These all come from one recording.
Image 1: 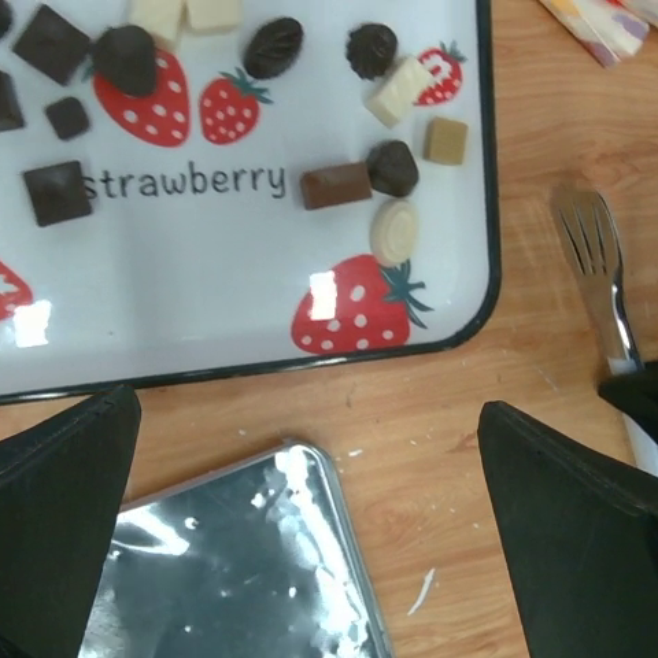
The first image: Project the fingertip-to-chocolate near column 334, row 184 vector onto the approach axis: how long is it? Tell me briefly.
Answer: The chocolate near column 334, row 184: 18 centimetres.
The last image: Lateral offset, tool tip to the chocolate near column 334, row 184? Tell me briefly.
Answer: It comes to 1 centimetre to the right.
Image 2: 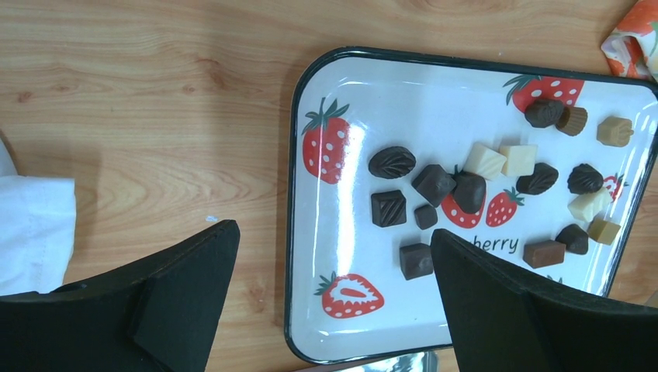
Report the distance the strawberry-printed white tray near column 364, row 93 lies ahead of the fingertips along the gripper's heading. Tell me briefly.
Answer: About 13 centimetres.
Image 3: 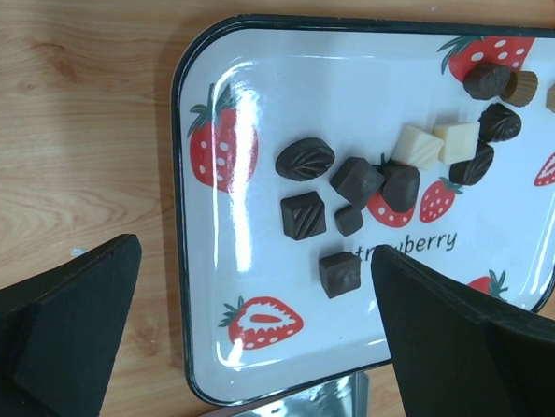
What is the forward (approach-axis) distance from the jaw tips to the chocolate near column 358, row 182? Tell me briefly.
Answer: Something like 9 centimetres.
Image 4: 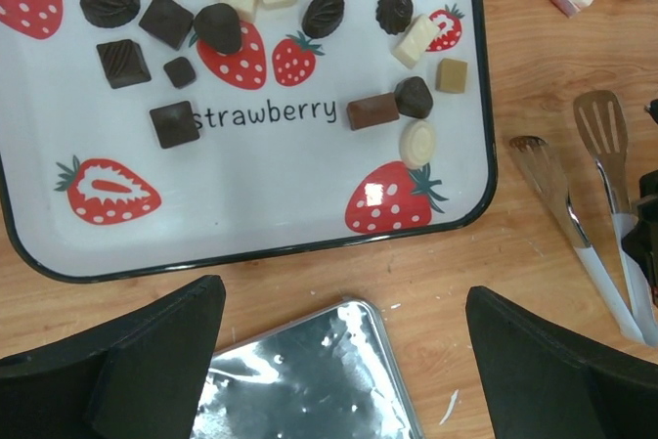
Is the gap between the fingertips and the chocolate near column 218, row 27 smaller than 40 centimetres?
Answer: Yes.
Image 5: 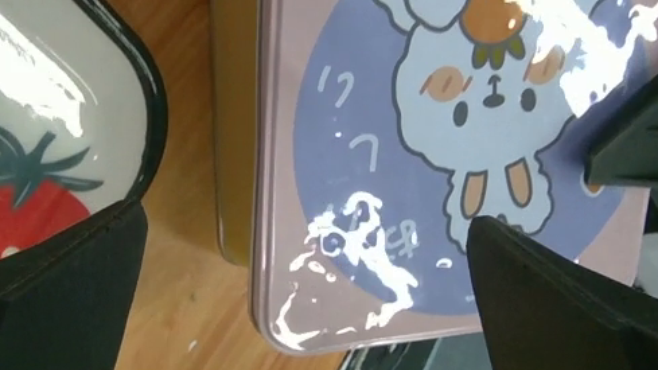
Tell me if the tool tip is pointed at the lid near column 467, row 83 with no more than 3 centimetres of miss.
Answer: No.
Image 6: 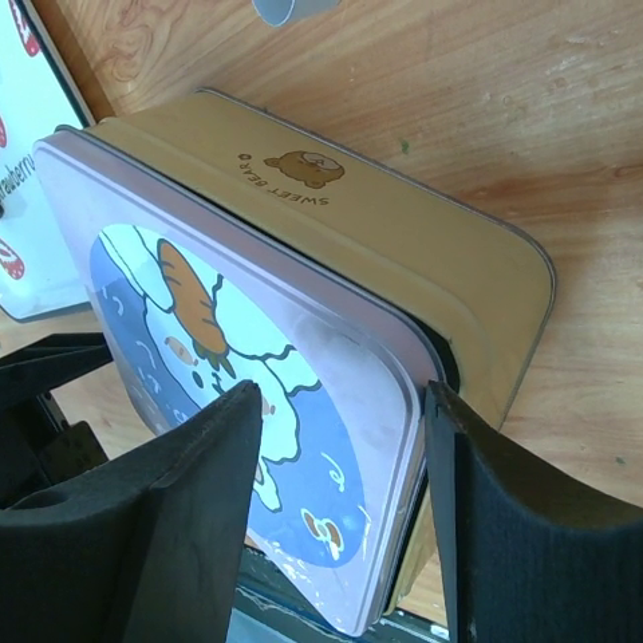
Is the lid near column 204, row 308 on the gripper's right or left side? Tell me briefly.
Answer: I'd say left.
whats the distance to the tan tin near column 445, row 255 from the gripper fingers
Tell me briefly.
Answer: That's about 5 centimetres.
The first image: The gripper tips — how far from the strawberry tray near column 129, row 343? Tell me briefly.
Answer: 19 centimetres in a straight line.
